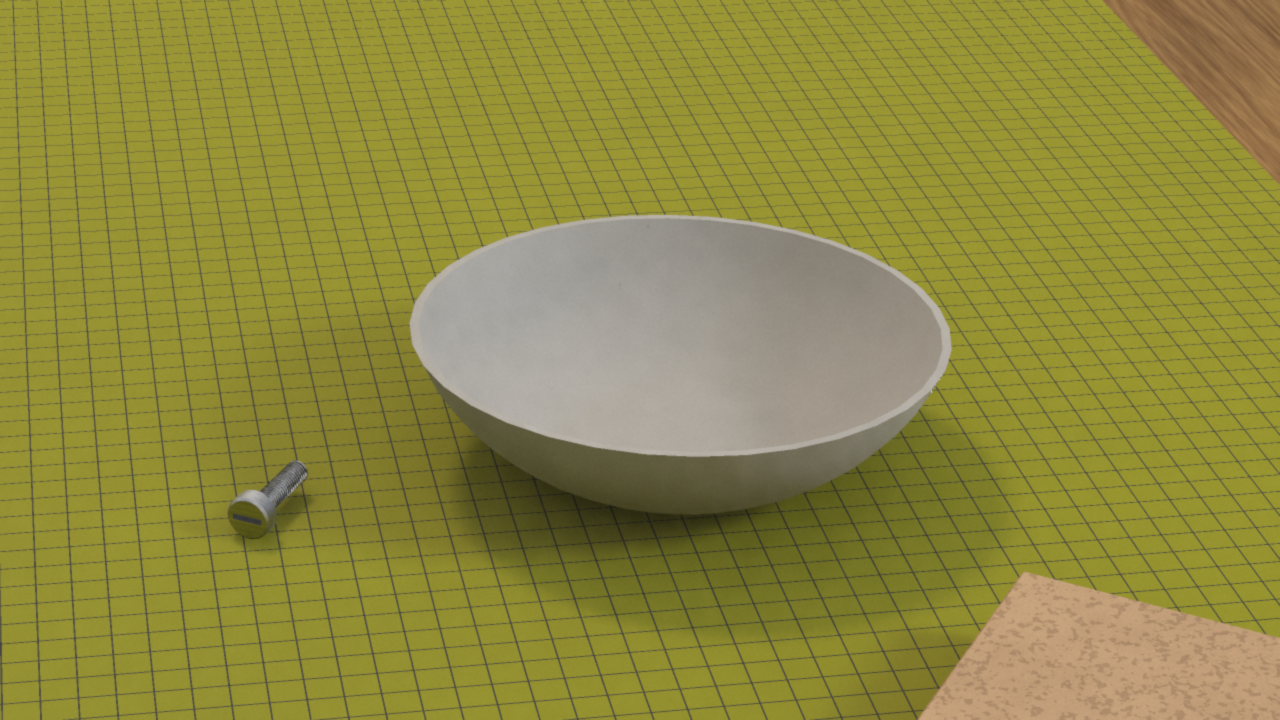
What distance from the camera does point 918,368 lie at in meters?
1.01

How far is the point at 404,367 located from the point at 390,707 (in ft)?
0.72

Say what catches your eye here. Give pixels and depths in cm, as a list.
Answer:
- bowl [679,358]: 107.4 cm

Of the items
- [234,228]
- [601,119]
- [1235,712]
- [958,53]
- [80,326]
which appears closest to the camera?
[1235,712]

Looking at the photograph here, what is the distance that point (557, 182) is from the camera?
1232 millimetres

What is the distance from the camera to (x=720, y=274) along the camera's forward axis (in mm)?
1084

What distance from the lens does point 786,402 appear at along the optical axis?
1053 mm

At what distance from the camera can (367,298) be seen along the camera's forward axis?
112.9 centimetres

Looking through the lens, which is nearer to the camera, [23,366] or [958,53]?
[23,366]

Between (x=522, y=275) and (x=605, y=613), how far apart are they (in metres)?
0.17

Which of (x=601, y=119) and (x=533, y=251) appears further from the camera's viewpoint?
(x=601, y=119)

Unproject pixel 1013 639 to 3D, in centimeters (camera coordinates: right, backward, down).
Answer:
(11.0, -87.8, 8.2)

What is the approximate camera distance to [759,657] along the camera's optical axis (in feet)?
3.00

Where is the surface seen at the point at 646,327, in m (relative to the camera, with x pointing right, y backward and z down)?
(0.002, -1.079, -0.012)

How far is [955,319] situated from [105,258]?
0.33 metres

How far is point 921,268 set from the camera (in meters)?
1.17

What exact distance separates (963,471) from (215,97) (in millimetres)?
436

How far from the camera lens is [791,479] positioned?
949 mm
